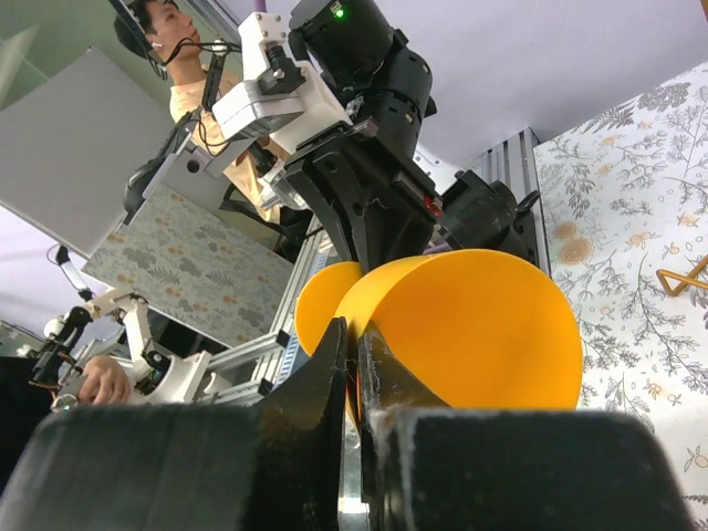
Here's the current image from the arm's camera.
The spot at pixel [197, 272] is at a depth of 227.0 centimeters.
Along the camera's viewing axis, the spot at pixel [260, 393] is 76.8 centimeters out.
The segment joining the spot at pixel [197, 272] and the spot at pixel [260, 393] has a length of 165.8 centimeters.
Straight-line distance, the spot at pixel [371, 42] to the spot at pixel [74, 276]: 284.0 centimeters.
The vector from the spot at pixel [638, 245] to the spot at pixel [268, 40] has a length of 43.2 centimeters.
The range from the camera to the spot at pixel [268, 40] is 23.7 centimeters.
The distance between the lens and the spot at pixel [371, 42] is 29.7 centimeters.
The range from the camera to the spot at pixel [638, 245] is 46.4 centimeters.
